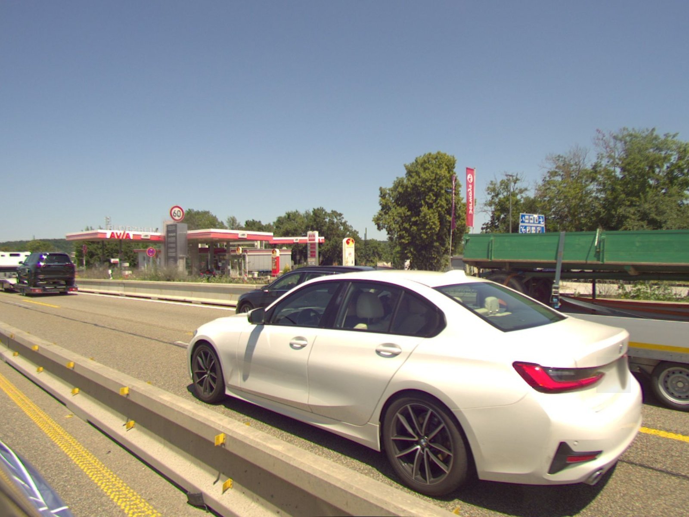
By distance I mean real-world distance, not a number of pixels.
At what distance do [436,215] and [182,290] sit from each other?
2059 centimetres

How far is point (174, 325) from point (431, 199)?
25.8m

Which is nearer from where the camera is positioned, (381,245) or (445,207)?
(445,207)

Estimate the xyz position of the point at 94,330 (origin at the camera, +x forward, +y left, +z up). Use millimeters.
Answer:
(10538, 5907, -1652)

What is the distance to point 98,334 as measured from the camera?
975cm

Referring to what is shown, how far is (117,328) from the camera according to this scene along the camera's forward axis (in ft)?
36.1

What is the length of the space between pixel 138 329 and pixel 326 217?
68931mm

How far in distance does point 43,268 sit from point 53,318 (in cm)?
1173

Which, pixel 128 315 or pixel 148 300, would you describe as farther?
pixel 148 300

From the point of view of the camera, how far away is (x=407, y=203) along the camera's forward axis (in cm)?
3889

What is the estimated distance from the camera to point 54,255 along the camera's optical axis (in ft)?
76.7

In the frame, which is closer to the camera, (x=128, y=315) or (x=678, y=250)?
(x=678, y=250)

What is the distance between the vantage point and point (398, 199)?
3786cm

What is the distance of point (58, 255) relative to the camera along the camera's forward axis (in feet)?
77.1

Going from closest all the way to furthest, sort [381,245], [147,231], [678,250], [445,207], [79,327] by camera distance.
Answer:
1. [678,250]
2. [79,327]
3. [445,207]
4. [147,231]
5. [381,245]

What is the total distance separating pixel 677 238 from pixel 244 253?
52634mm

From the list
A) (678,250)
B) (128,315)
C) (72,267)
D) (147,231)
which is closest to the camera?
(678,250)

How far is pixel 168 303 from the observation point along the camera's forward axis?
1841cm

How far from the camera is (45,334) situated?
10.0m

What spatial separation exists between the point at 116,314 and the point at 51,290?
12008mm

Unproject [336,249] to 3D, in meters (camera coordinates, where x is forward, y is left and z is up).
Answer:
(77.02, 1.31, 1.52)

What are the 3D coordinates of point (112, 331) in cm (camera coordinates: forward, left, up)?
(1046, 546, -167)

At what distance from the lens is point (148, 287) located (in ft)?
68.7
